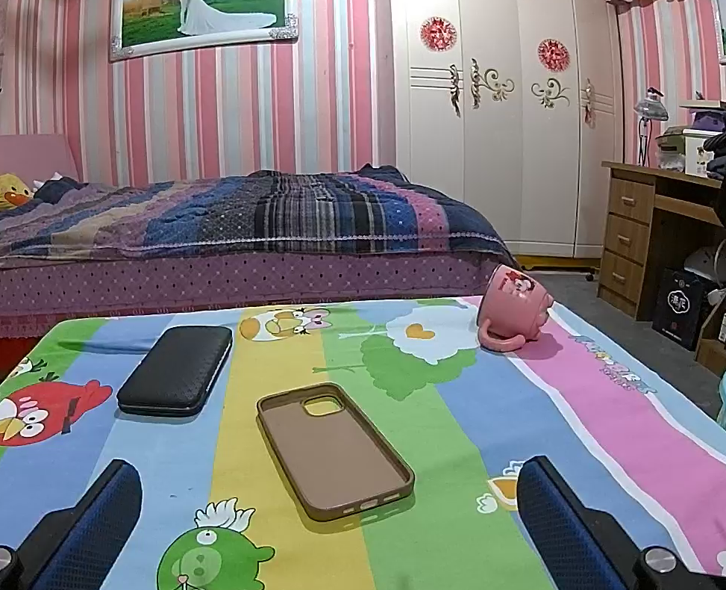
> Does the spot at pixel [95, 54] fall at a range of less than 5 ft from the camera? Return a boolean.
false
> How far is the spot at pixel [105, 284] from me, looking through this camera (feet)? A rough figure will do.
4 ft
> Please report the distance between the lens and the spot at pixel [47, 228]. Measure in feet. A rough figure will do.
4 ft
> how far is the spot at pixel [333, 84] from the spot at pixel [105, 284] in real life
Measure in feet. A rough figure will do.
8 ft
